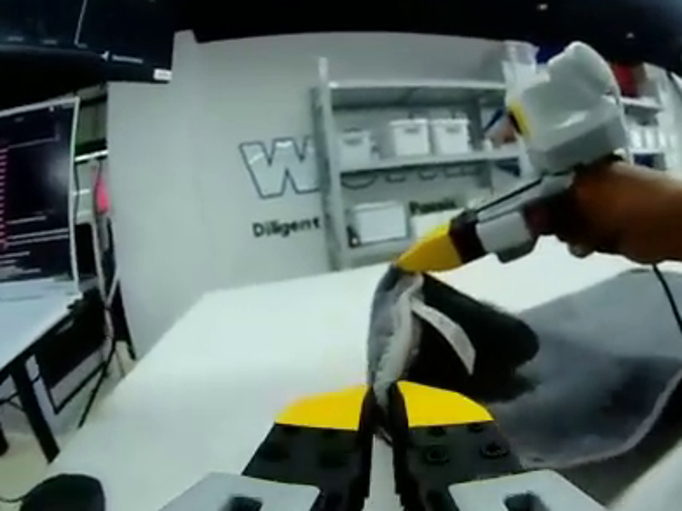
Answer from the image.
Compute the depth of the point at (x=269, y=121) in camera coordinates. The depth is 2.808 m.
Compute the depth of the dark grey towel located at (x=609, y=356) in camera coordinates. The depth is 0.291 m.
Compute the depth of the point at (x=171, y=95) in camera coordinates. The depth is 2.497 m.
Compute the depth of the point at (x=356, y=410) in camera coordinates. The depth is 0.095 m.
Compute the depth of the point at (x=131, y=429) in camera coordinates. The depth is 0.302 m.
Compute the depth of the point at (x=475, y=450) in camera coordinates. The depth is 0.073 m.
